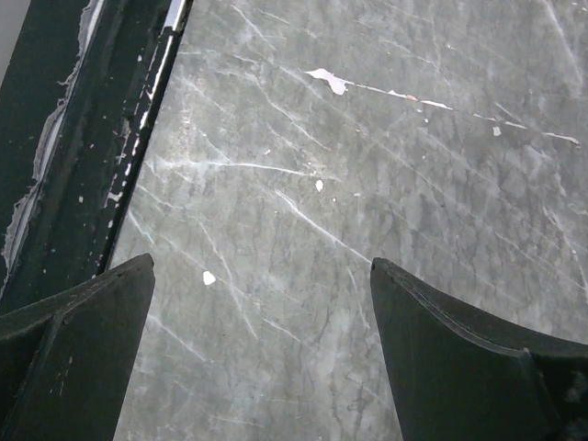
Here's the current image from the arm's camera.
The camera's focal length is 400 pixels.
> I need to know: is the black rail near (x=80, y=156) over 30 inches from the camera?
no
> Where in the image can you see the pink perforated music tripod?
not found
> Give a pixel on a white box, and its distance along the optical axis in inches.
can't see any white box
